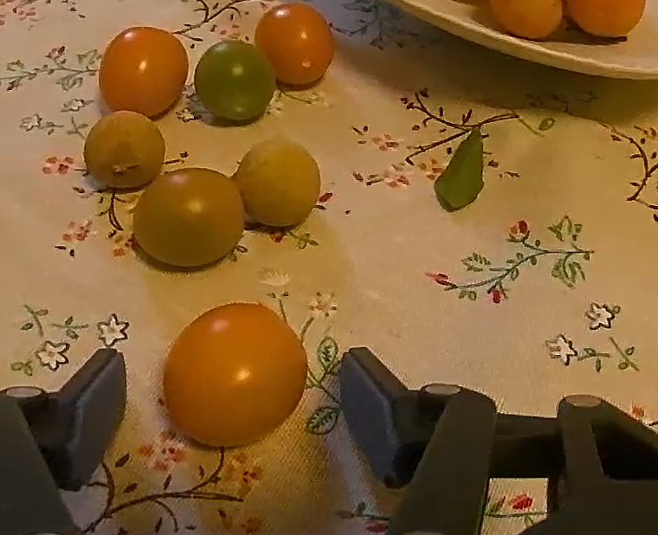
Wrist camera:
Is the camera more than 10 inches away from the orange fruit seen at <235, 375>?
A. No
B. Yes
A
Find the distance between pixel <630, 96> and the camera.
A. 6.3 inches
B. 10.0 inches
B
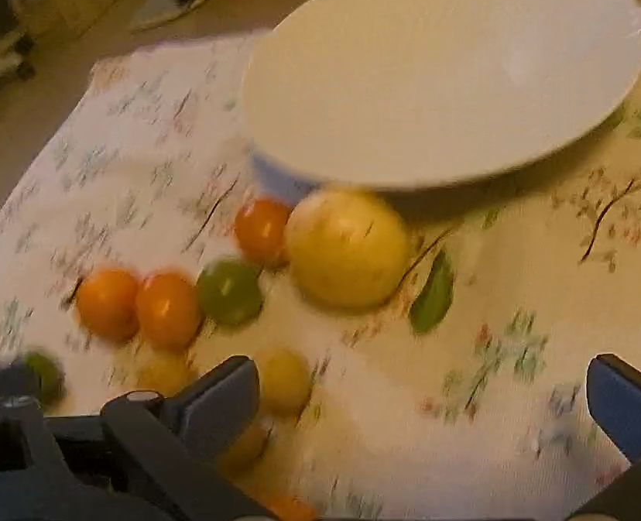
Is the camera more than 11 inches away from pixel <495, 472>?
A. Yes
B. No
B
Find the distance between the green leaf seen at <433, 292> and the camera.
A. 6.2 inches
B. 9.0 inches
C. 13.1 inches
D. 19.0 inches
B
